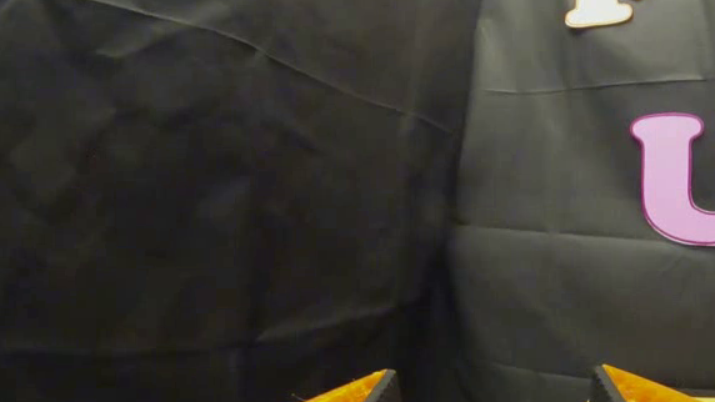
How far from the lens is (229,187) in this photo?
1.494ft

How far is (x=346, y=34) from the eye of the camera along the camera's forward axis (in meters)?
0.60

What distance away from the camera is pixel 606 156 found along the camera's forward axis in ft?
2.29

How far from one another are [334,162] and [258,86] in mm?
184

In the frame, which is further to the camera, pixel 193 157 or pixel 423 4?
pixel 423 4

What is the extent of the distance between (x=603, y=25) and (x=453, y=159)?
0.53 m

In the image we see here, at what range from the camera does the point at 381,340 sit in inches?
26.65

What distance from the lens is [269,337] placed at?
0.49 meters

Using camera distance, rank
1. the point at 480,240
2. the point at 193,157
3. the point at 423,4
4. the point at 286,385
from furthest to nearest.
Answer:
the point at 480,240 → the point at 423,4 → the point at 286,385 → the point at 193,157

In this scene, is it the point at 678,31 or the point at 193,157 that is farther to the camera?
the point at 678,31

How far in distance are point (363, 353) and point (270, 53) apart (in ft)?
1.77

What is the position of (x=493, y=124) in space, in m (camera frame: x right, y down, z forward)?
(0.333, -0.221, 0.933)

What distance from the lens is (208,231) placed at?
432 millimetres

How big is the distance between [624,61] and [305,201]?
0.74m

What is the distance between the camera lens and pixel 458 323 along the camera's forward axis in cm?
89.4

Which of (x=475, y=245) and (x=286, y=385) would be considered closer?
(x=286, y=385)

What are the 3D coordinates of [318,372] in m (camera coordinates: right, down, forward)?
(-0.078, 0.287, 0.550)

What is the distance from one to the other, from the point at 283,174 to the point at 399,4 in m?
0.46

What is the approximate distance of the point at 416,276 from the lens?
0.77m

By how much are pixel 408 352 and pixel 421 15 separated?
2.604 feet

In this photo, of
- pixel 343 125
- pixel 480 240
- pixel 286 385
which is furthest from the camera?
pixel 480 240

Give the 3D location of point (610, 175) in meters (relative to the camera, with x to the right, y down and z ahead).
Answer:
(0.512, -0.058, 0.689)

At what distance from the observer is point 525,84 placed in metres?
0.88
